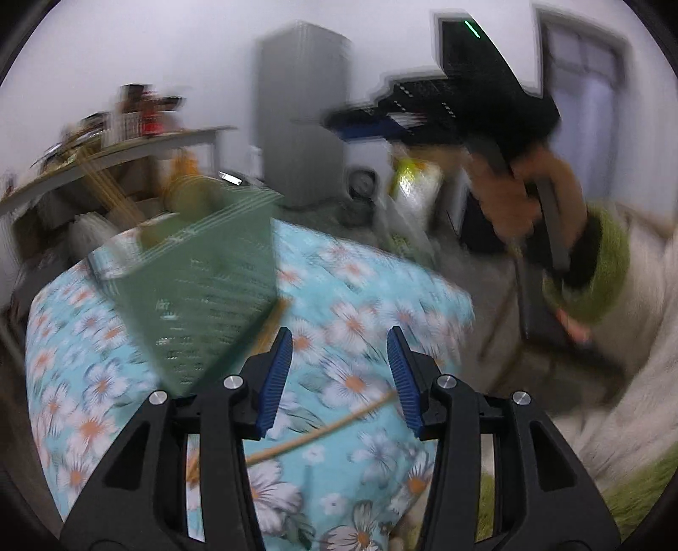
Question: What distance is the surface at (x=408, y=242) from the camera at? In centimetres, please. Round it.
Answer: 138 centimetres, roughly.

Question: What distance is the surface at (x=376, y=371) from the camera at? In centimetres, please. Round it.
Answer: 23 centimetres.

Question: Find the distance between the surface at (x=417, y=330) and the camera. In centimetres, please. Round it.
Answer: The depth is 29 centimetres.

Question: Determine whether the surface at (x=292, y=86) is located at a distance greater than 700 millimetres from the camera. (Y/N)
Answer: Y

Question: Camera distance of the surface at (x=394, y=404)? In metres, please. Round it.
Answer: Close to 0.20 metres.

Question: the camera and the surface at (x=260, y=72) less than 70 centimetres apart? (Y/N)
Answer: N

